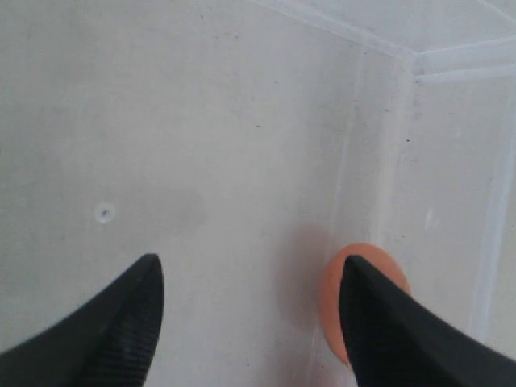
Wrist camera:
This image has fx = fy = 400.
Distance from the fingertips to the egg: 8.4 centimetres.
